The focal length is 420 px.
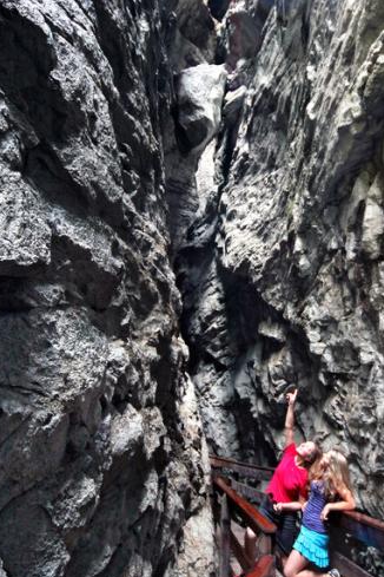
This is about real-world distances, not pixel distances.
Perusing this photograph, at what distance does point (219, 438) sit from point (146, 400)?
25.3ft

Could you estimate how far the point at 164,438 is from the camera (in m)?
5.13

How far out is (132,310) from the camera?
4.89 metres

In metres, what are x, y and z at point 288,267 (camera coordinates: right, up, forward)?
(1.98, 0.47, 8.36)

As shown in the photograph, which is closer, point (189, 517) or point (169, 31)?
point (189, 517)

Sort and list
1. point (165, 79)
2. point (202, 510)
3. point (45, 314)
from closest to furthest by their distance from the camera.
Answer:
point (45, 314) → point (202, 510) → point (165, 79)

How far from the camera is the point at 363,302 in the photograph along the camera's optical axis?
543cm

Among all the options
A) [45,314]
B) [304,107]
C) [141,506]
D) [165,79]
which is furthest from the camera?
[165,79]

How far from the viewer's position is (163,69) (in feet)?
28.9

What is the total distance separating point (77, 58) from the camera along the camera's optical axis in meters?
3.78

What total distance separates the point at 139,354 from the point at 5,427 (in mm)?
2307

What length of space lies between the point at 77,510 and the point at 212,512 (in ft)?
13.6

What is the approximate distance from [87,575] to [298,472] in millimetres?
2308

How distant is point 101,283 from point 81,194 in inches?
31.3

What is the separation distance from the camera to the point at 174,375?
628 centimetres

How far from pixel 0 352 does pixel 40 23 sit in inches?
97.7

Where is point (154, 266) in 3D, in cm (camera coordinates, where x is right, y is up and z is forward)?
(-48, 34, 597)

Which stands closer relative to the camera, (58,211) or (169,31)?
(58,211)

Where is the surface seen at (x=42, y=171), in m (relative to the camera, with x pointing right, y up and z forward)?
(-1.14, 0.93, 3.40)

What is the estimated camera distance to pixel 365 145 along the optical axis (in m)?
5.01

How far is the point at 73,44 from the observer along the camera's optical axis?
384 cm

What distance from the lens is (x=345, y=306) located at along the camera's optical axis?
19.6 feet

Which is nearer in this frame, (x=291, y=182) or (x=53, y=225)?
(x=53, y=225)
